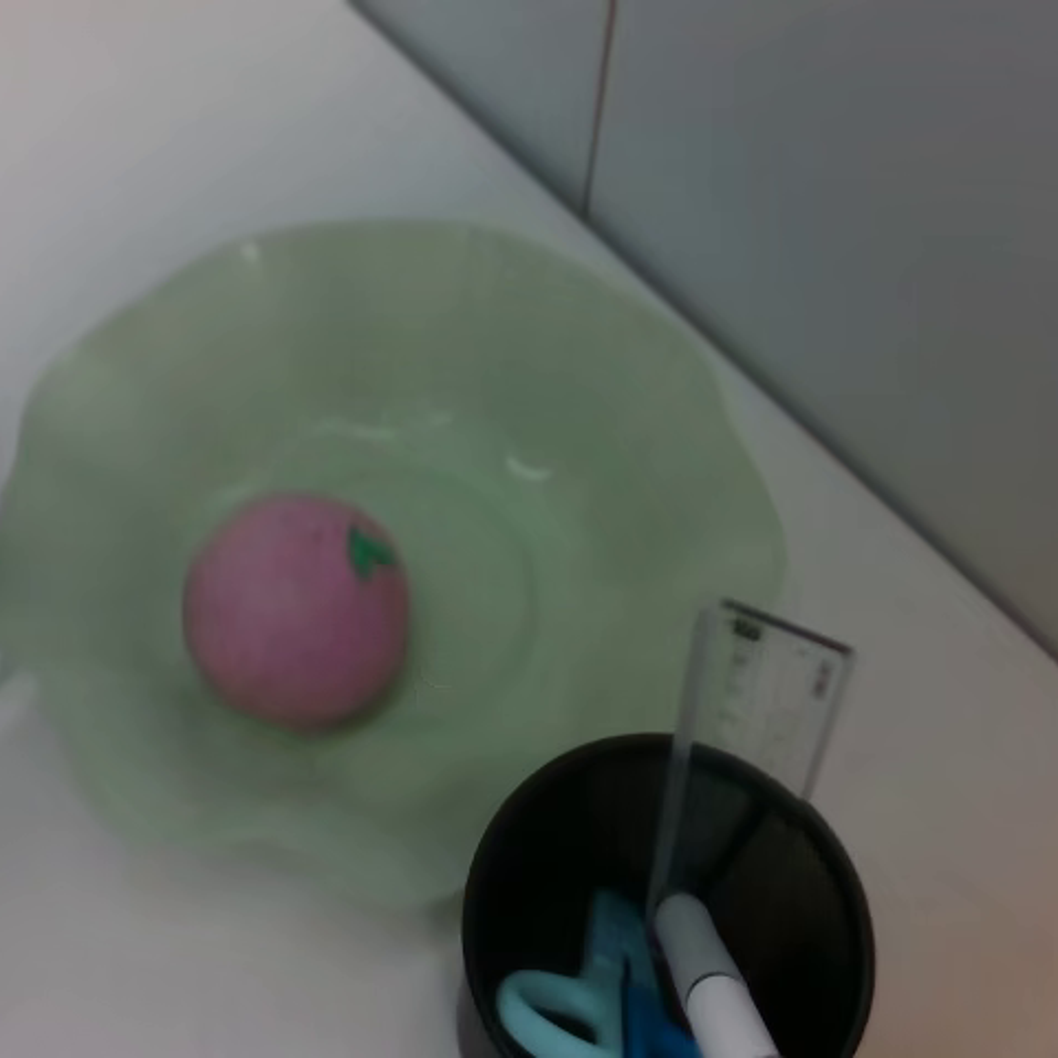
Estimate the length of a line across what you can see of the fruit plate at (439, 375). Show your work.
Real span ≈ 21.3 cm
Edges: (74, 764), (663, 315)
Apparent span = √((663 - 74)² + (764 - 315)²) = 741 px
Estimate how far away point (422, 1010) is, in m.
0.356
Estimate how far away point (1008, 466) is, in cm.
39.3
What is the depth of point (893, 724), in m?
0.403
